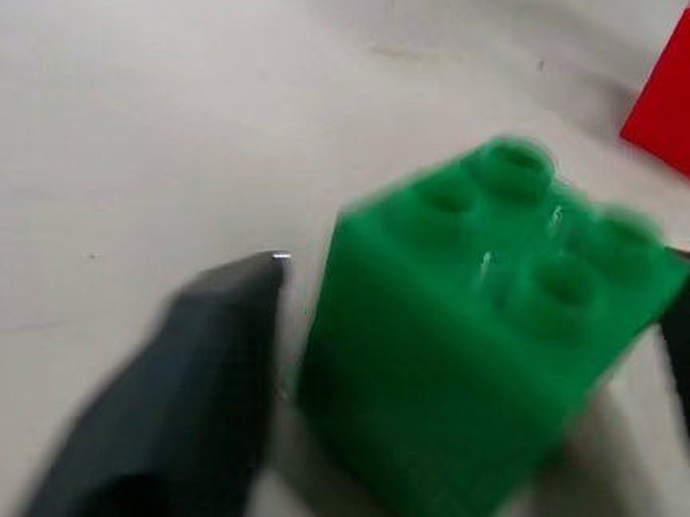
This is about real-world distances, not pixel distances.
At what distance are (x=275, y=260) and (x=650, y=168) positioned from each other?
4.33 inches

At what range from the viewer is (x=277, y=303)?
95mm

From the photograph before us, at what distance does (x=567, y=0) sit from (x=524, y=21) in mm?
30

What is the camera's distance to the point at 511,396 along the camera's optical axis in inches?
2.55

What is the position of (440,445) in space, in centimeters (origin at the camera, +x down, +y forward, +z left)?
(2.3, 7.5, -1.2)

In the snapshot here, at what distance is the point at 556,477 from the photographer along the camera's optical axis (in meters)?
0.094

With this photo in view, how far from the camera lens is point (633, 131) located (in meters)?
0.160

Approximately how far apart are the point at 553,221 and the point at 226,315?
0.044 m

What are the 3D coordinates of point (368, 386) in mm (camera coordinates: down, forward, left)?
(16, 81, -3)

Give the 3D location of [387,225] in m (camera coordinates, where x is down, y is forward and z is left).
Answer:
(-0.004, 0.075, -0.005)

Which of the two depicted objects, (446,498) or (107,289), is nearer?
(446,498)

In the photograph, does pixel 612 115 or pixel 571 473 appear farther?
pixel 612 115

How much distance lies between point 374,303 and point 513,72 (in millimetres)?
128

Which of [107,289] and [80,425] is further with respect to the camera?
[107,289]

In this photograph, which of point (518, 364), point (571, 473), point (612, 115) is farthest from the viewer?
point (612, 115)

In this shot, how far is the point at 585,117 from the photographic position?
0.554 feet

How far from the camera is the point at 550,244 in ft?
0.251

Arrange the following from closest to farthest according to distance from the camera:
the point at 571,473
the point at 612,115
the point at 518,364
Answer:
the point at 518,364
the point at 571,473
the point at 612,115

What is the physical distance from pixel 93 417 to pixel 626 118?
15.8 centimetres

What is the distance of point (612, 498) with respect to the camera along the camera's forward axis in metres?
0.092

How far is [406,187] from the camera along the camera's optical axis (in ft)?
0.263

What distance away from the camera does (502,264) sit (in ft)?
0.239
